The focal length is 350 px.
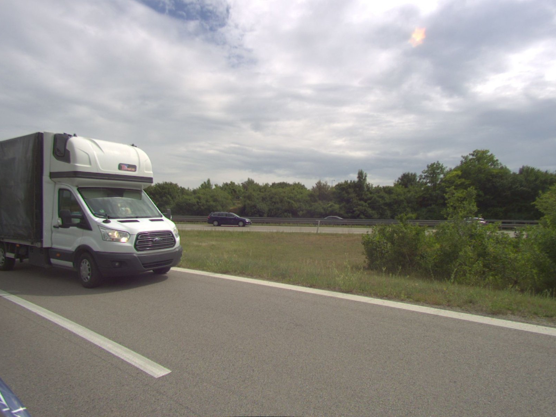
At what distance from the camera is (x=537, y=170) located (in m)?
57.2

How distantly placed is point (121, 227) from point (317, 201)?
182ft

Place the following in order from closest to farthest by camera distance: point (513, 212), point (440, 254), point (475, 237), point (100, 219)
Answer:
1. point (100, 219)
2. point (440, 254)
3. point (475, 237)
4. point (513, 212)

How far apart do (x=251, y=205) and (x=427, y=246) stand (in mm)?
47225

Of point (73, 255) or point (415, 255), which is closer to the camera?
point (73, 255)

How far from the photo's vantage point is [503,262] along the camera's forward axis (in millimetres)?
12035

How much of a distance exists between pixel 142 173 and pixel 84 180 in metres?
1.54

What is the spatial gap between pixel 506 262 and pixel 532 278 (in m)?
1.40

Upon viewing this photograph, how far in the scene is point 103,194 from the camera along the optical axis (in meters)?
7.96

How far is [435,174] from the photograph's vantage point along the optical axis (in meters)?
59.4

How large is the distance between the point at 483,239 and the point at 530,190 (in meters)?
50.9

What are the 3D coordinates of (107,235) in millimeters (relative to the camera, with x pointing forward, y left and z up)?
(6963, 3492, -526)

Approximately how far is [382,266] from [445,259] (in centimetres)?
255

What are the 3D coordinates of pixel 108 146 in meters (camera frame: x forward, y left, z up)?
(8.24, 4.09, 1.46)

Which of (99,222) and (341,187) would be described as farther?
(341,187)

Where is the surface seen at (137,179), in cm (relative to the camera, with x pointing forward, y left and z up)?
(852, 351, 71)

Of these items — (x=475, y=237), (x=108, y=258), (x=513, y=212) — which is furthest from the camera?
(x=513, y=212)

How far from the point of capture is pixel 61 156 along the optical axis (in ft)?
23.5

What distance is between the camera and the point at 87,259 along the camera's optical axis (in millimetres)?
6589

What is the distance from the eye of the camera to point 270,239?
80.5 ft

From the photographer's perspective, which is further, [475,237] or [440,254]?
[475,237]

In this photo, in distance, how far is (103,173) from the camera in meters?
7.71

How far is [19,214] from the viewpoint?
7.55m
